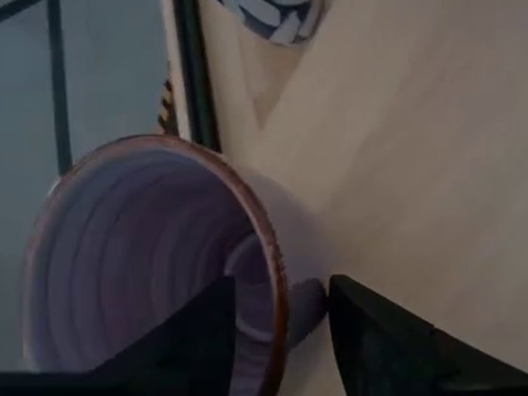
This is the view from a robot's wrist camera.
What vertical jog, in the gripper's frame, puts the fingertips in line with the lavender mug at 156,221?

0.3 in up

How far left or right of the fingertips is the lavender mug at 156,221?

1.7 in to the left

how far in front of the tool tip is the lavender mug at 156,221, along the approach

1.5 in

